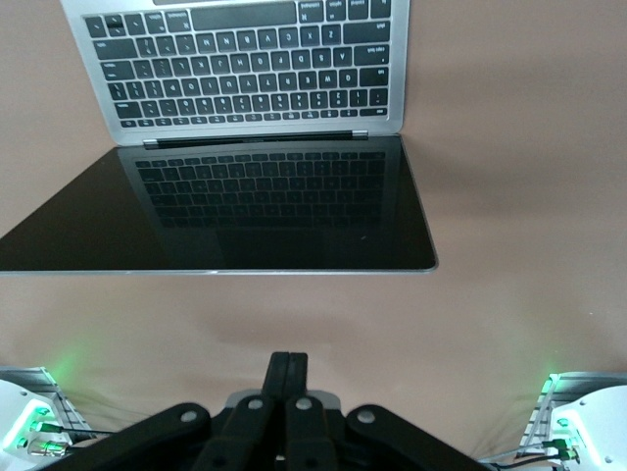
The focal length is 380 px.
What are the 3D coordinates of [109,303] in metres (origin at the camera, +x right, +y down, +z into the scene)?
(-0.296, 0.095, 0.540)

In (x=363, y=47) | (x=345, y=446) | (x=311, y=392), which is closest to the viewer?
(x=345, y=446)

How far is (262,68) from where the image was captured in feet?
1.146

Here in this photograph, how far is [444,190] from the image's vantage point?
414mm

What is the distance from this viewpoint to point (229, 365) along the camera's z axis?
23.62 inches

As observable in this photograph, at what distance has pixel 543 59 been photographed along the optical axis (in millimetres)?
337

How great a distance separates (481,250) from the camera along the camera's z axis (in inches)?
17.85

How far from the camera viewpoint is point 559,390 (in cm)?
58.8

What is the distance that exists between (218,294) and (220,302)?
0.014 metres

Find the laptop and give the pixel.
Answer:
(246,146)

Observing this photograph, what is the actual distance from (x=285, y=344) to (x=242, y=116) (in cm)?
33.9

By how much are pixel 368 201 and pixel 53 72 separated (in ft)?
1.108

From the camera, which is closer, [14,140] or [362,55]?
[362,55]

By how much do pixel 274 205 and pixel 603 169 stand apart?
0.348m

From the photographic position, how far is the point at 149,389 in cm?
65.2

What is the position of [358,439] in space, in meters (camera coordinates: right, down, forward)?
(0.012, 0.056, 0.104)

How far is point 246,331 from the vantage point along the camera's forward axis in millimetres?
552

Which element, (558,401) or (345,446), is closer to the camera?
(345,446)
